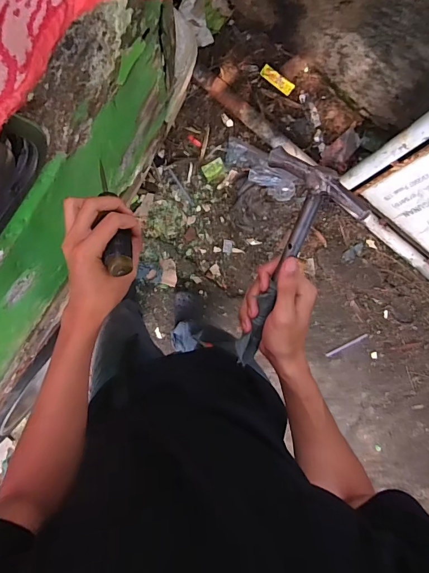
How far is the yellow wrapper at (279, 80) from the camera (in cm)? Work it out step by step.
Edge pixels: (261, 68), (292, 91)
Physical size across the line of sight ≈ 13.5 cm
Size in pixels = sqrt((292 - 261)^2 + (91 - 68)^2) = 39 px
Focal length ≈ 380 px
Distance from the camera = focal length * physical size / size in pixels = 380 * 13.5 / 39 = 131.5 cm
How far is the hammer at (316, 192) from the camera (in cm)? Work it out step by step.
Edge pixels: (281, 147), (242, 365)
Physical size across the line of sight ≈ 22.0 cm
Size in pixels = sqrt((281 - 242)^2 + (365 - 147)^2) = 221 px
Distance from the camera = focal length * physical size / size in pixels = 380 * 22.0 / 221 = 37.8 cm
